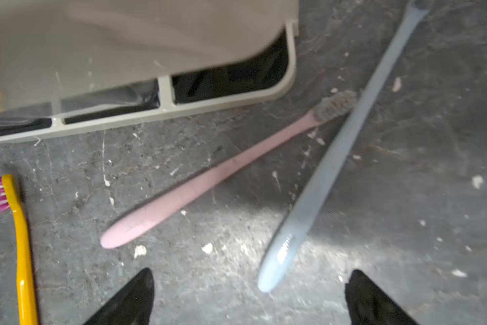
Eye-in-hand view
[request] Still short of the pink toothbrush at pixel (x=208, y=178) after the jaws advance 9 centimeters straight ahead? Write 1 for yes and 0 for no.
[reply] 0
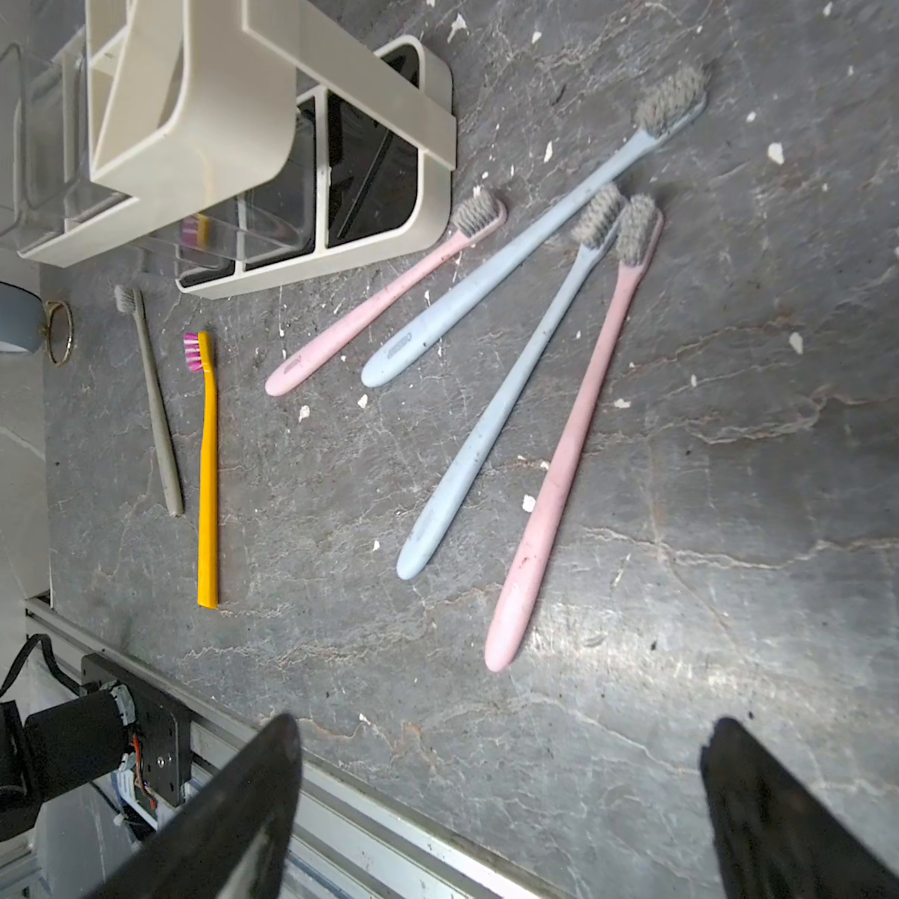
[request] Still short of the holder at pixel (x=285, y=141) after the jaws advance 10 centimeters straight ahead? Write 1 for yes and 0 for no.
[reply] 1
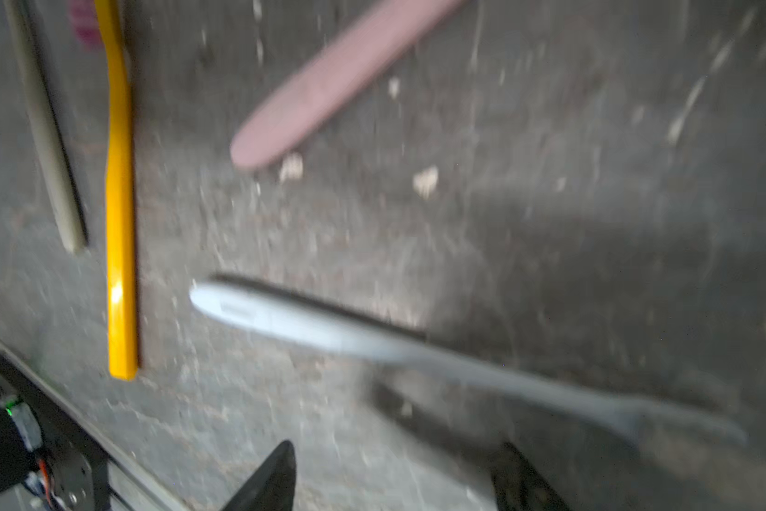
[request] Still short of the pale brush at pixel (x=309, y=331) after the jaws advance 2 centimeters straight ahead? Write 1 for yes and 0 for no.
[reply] 1
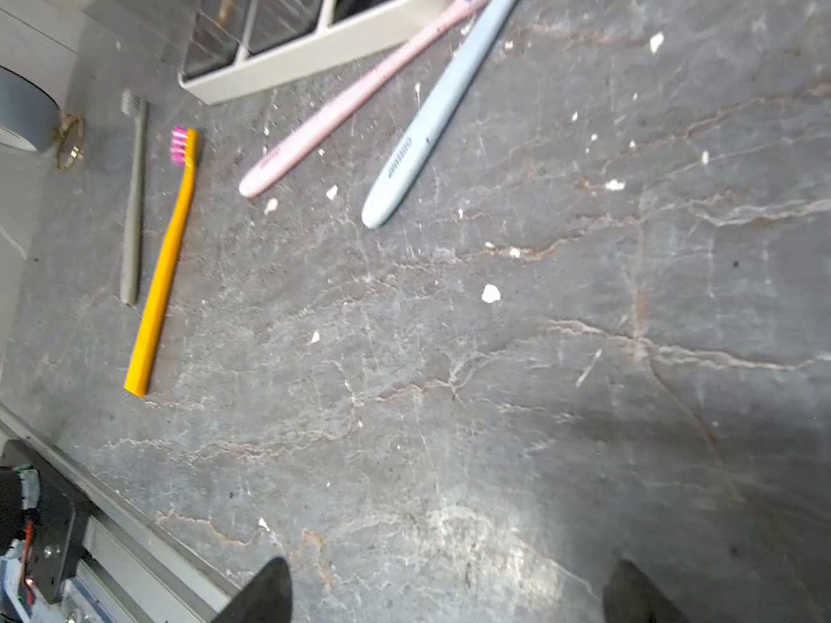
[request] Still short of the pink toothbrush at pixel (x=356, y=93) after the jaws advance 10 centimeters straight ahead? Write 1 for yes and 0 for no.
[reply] 1
